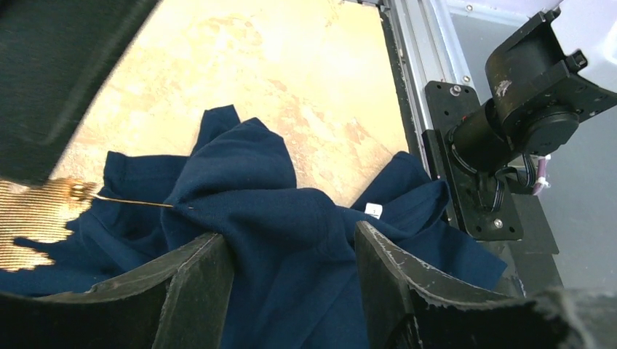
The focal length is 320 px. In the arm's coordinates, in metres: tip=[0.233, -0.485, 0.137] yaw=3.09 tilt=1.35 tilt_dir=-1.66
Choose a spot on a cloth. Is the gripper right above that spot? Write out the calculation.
Cloth: at (116, 243)
Where the gripper would land: (273, 277)
Offset right in the picture ≈ -0.107 m
Offset up in the picture ≈ 0.009 m
Picture right, in the arm's axes = (cos(yaw), sin(yaw)) = (cos(3.09), sin(3.09)) = (-0.999, 0.052)
Picture up, in the arm's axes = (-sin(yaw), cos(yaw)) = (-0.052, -0.999)
Move = offset right × picture right + offset up × picture up = -0.107 × (-0.999, 0.052) + 0.009 × (-0.052, -0.999) = (0.106, -0.015) m
Target = tip + move = (0.233, -0.485) + (0.106, -0.015) = (0.339, -0.500) m
Distance to move = √(0.106² + (-0.015)²) = 0.107 m
Lined up (within 0.02 m)? 0.107 ≥ 0.02, so no
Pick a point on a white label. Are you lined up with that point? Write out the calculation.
White label: at (373, 209)
Where the gripper would land: (273, 277)
Offset right in the picture ≈ 0.085 m
Offset up in the picture ≈ 0.060 m
Picture right, in the arm's axes = (cos(yaw), sin(yaw)) = (cos(3.09), sin(3.09)) = (-0.999, 0.052)
Picture up, in the arm's axes = (-sin(yaw), cos(yaw)) = (-0.052, -0.999)
Move = offset right × picture right + offset up × picture up = 0.085 × (-0.999, 0.052) + 0.060 × (-0.052, -0.999) = (-0.088, -0.056) m
Target = tip + move = (0.233, -0.485) + (-0.088, -0.056) = (0.145, -0.541) m
Distance to move = √((-0.088)² + (-0.056)²) = 0.104 m
Lined up (within 0.02 m)? 0.104 ≥ 0.02, so no
